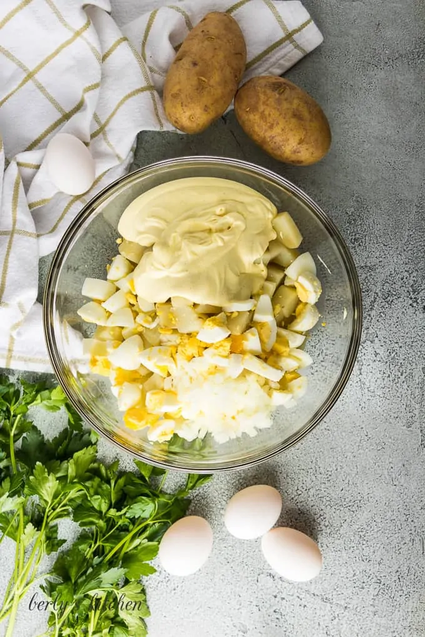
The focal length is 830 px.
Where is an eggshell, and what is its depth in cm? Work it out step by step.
Pixel: (69, 164)
Endpoints: (57, 133), (82, 193)
Span in the image = √((82 - 57)² + (193 - 133)²) = 65 px
Real span ≈ 5.6 cm
Distance from the camera = focal length · real span / span in the image = 830 · 5.6 / 65 = 71.5 cm
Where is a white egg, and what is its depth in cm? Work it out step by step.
Pixel: (292, 554)
Endpoints: (264, 535), (319, 572)
Span in the image = √((319 - 264)² + (572 - 535)²) = 66 px
Real span ≈ 5.9 cm
Distance from the camera = focal length · real span / span in the image = 830 · 5.9 / 66 = 74.2 cm
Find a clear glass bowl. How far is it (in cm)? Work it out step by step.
Pixel: (100, 251)
Endpoints: (46, 289), (357, 343)
Span in the image = √((357 - 46)² + (343 - 289)²) = 316 px
Real span ≈ 27.8 cm
Distance from the camera = focal length · real span / span in the image = 830 · 27.8 / 316 = 73.0 cm
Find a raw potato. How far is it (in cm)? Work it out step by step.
Pixel: (204, 73)
Endpoints: (182, 129), (229, 16)
Span in the image = √((229 - 182)² + (129 - 16)²) = 122 px
Real span ≈ 10.5 cm
Distance from the camera = focal length · real span / span in the image = 830 · 10.5 / 122 = 71.4 cm
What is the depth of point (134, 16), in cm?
76.6
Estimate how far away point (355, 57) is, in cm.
76.1
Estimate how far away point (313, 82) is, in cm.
76.2
